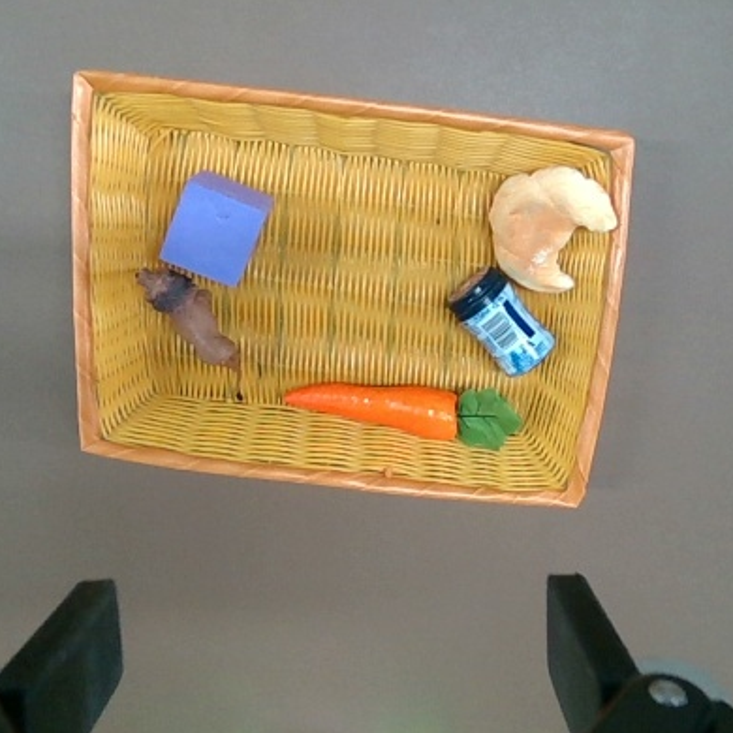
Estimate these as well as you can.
Width of the purple cube please.
=> Looks like 6 centimetres.
How much is the width of the yellow basket?
=> It measures about 39 centimetres.
In this picture, how far from the camera is the purple cube?
=> About 51 centimetres from the camera.
